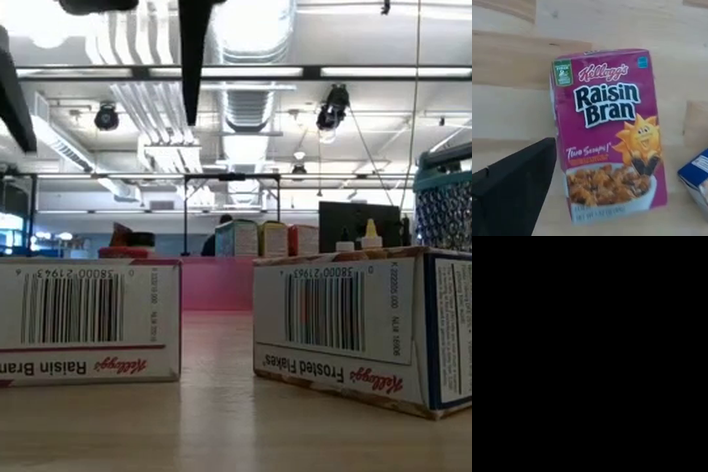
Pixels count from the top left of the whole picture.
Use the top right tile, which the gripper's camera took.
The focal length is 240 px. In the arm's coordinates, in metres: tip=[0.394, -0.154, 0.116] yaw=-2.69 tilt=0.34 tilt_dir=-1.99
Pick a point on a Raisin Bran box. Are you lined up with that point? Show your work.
Raisin Bran box: at (607, 134)
Where the gripper would land: (611, 122)
Gap right in the picture ≈ -0.004 m
Gap up in the picture ≈ -0.008 m
Picture right, in the arm's axes = (cos(yaw), sin(yaw)) = (cos(-2.69), sin(-2.69)) = (-0.900, -0.436)
Picture up, in the arm's axes = (-sin(yaw), cos(yaw)) = (0.436, -0.900)
Move = gap right * picture right + gap up * picture up = -0.004 * (-0.900, -0.436) + (-0.008) * (0.436, -0.900) = (0.000, 0.009) m
Target = tip + move = (0.394, -0.154) + (0.000, 0.009) = (0.394, -0.145) m
Length of the move = sqrt(0.000^2 + 0.009^2) = 0.009 m
Lined up (within 0.02 m)? 0.009 < 0.02, so yes
